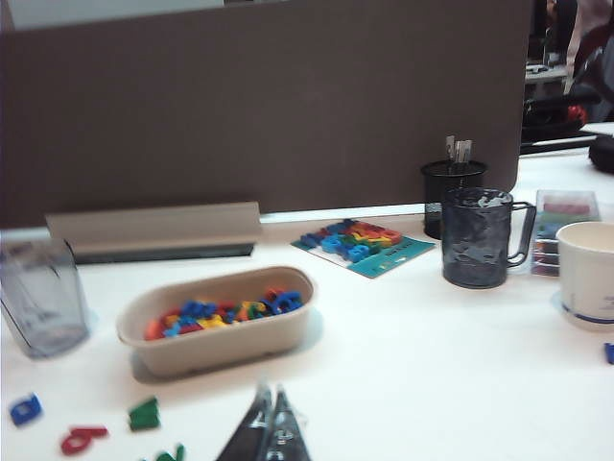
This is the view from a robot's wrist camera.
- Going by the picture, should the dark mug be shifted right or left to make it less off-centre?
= left
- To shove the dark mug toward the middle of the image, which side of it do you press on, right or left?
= right
